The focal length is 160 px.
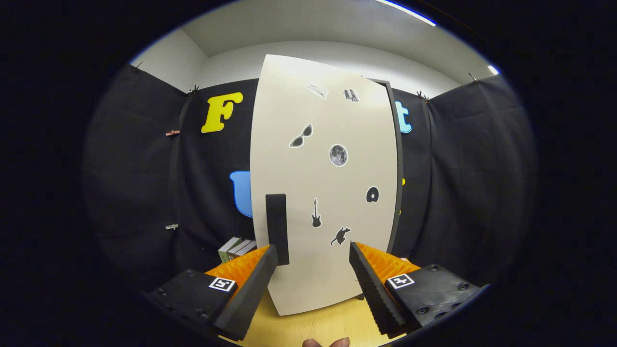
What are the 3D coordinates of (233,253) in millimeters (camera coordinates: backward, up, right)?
(-468, -311, -289)

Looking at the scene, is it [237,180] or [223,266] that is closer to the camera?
[223,266]

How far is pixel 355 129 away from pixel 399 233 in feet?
3.402

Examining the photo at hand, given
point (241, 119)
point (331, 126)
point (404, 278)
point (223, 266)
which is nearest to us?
point (404, 278)

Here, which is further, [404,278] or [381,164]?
[381,164]

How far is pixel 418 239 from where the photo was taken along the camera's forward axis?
0.975m

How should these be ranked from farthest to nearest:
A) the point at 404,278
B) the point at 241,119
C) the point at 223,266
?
the point at 241,119 → the point at 223,266 → the point at 404,278

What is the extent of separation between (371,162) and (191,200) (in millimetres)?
1036

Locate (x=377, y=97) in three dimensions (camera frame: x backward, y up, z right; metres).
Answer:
(-0.356, 0.263, 0.181)

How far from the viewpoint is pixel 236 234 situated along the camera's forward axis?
0.825 metres

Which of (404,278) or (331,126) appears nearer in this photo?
(404,278)

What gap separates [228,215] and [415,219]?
127.3cm

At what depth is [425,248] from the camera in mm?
891

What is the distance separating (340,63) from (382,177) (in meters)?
1.173

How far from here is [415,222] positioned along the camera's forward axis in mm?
965

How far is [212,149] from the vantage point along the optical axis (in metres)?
0.805

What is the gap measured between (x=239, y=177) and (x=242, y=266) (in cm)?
80.9

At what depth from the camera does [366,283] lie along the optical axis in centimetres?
8.8

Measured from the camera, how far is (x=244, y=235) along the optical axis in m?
0.837

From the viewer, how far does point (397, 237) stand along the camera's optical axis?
3.229ft

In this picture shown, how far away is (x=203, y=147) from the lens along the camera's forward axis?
31.50 inches

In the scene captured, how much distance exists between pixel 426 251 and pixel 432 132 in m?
1.058

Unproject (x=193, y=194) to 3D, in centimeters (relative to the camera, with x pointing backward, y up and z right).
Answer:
(-79.0, -10.6, -75.0)
